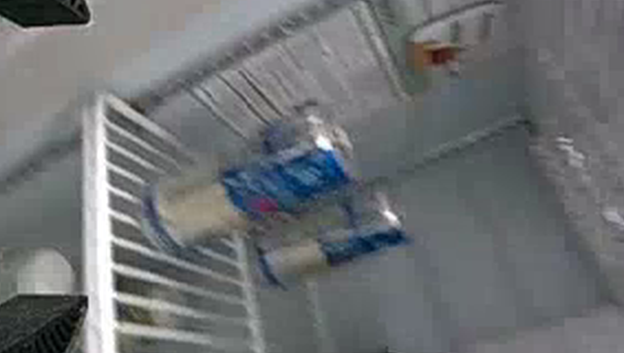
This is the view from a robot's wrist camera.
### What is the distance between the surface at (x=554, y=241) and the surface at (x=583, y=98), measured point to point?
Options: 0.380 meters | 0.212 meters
0.212 meters

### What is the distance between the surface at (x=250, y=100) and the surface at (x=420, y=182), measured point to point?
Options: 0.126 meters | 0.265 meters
0.265 meters

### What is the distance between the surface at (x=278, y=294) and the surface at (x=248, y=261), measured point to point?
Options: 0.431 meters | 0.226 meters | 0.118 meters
0.118 meters

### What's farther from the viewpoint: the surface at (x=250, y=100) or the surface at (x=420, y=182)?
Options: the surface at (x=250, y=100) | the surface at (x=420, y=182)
the surface at (x=420, y=182)

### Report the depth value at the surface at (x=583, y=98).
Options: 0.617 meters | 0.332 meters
0.332 meters

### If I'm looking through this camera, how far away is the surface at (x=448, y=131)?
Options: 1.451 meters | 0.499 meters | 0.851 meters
0.499 meters

